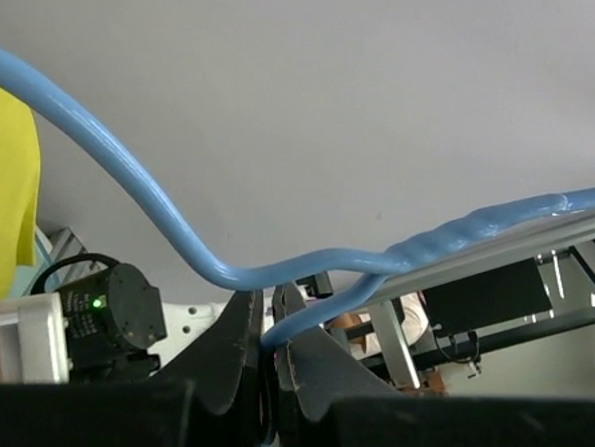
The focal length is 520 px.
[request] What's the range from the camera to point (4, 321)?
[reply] 0.234 meters
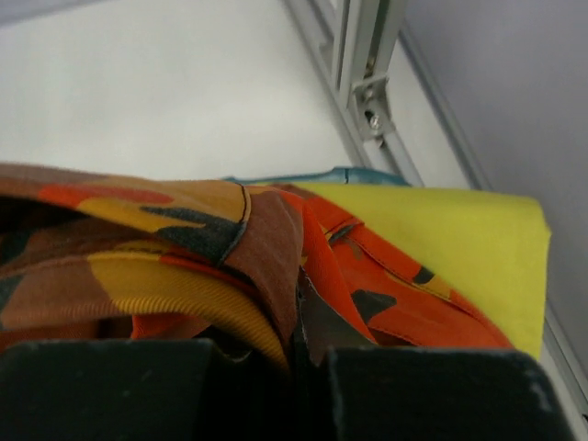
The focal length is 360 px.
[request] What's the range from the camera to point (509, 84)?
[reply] 0.330 meters
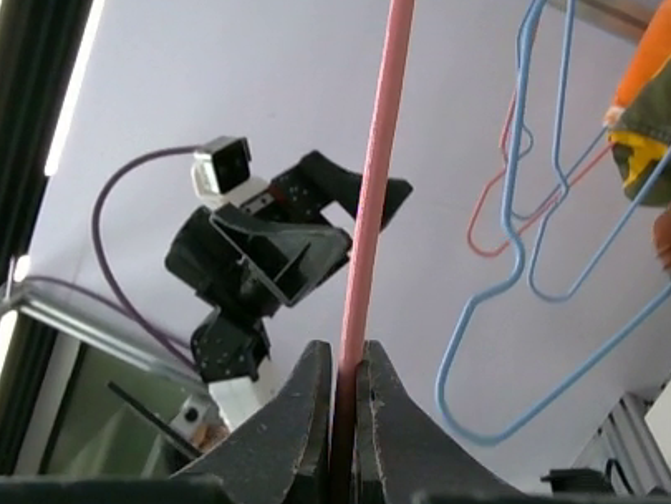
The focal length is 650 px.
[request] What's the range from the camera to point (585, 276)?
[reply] 0.874 meters
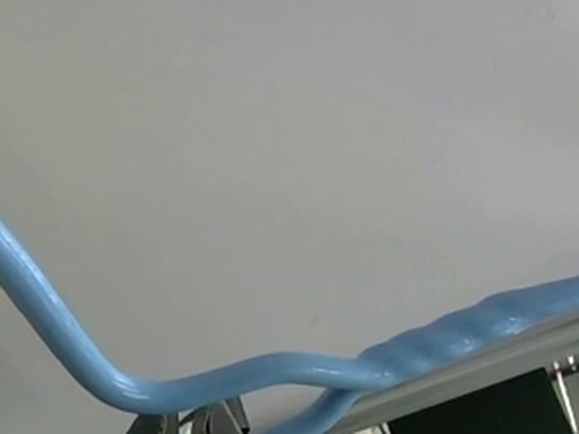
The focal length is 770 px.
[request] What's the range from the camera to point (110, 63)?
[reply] 0.664 meters
